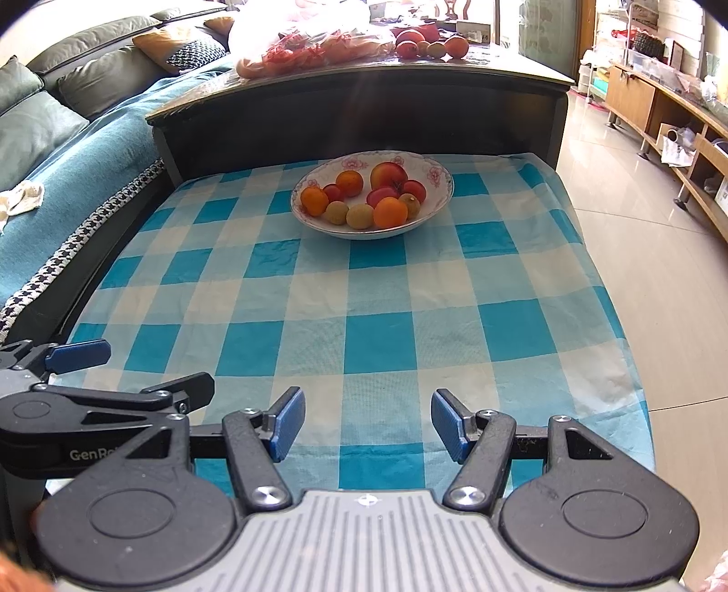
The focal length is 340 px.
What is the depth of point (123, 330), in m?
0.285
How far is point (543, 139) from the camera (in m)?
0.379
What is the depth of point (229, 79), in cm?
43.7
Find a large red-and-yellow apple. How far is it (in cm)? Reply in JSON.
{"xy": [388, 174], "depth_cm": 33.5}
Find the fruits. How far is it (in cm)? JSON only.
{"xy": [371, 198], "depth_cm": 32.9}
